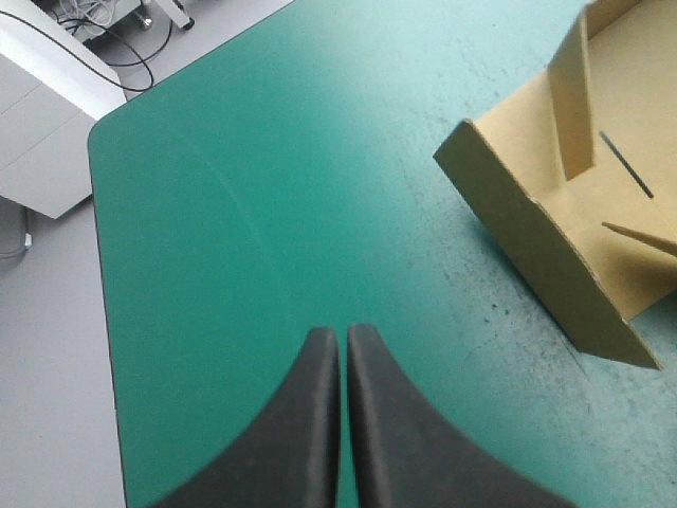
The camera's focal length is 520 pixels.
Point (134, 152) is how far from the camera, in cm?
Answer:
~64.6 centimeters.
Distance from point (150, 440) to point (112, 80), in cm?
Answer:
~187.4 centimeters.
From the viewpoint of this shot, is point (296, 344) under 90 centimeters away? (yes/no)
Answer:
Yes.
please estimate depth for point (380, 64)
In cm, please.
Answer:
~54.7 centimeters.
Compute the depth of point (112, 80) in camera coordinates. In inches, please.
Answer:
~80.9 inches.
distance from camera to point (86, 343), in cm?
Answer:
~174.9 centimeters.
